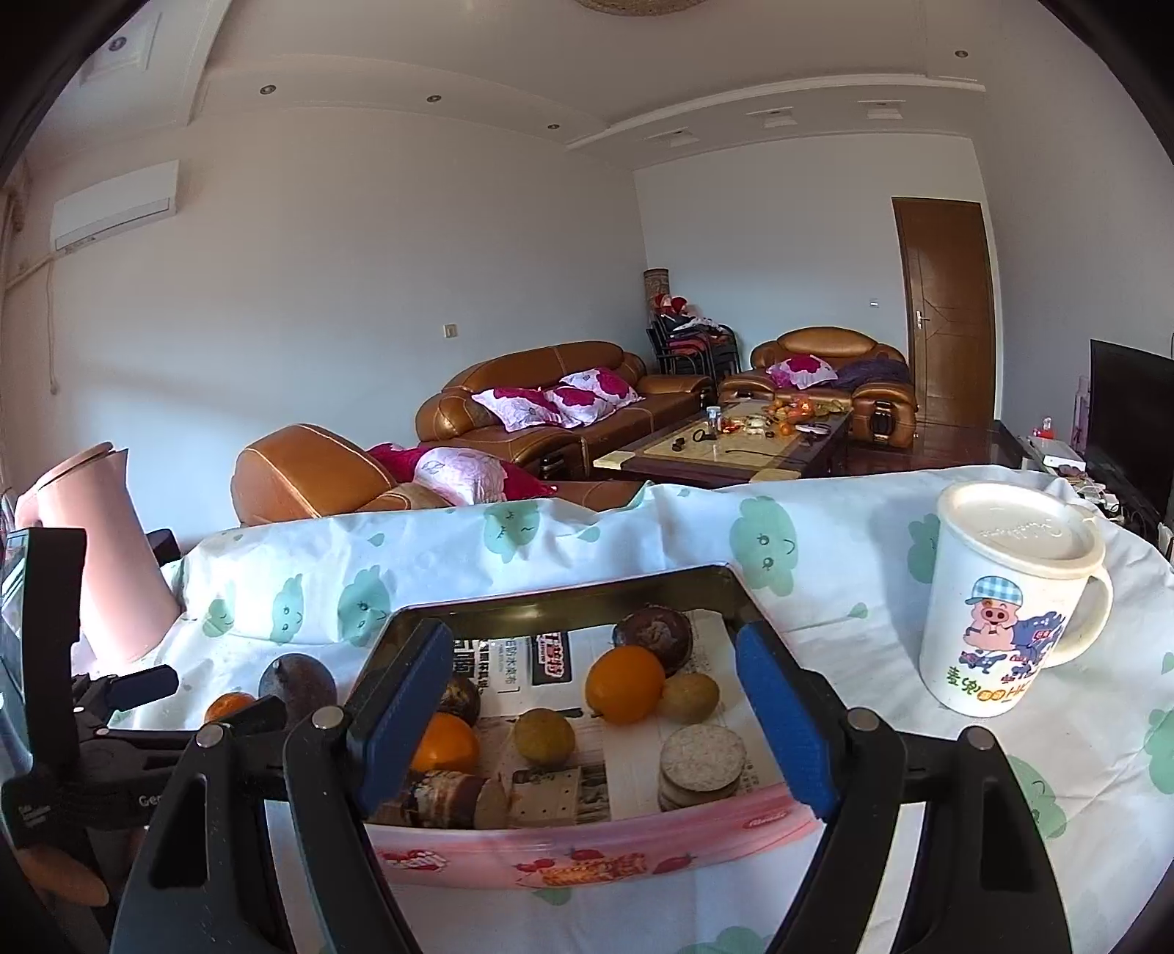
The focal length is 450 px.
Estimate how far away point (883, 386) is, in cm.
260.4
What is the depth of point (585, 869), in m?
0.119
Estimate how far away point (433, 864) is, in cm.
11.7
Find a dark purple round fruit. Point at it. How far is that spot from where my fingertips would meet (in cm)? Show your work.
Where the fingertips would meet: at (595, 629), depth: about 12.9 cm
Dark purple round fruit: at (662, 630), depth: about 22.9 cm
Forward = object depth - fingertip depth = 22.9 - 12.9 = 10.0 cm
Right of the fingertips: about 3.6 cm
Down from the fingertips: about 2.9 cm
Total distance = sqrt(forward^2 + right^2 + down^2) = sqrt(10.0^2 + 3.6^2 + 2.9^2) = 11.0 cm
